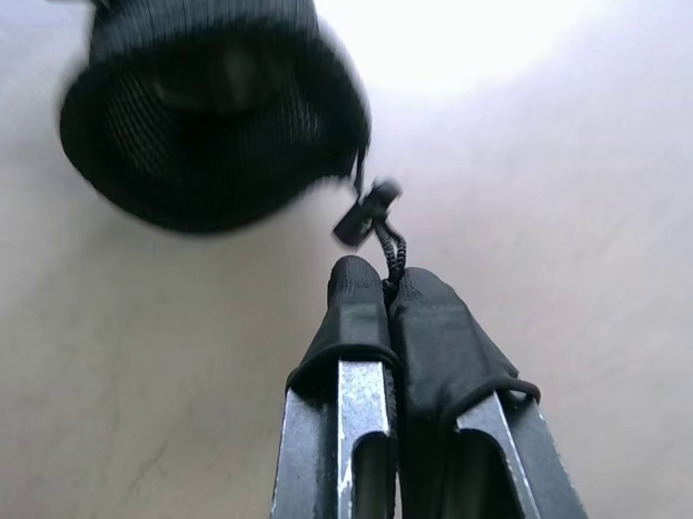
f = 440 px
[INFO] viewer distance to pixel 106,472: 0.107 meters
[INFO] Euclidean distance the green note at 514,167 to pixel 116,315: not in this picture
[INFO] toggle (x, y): 364,211
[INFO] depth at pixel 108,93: 0.104 meters
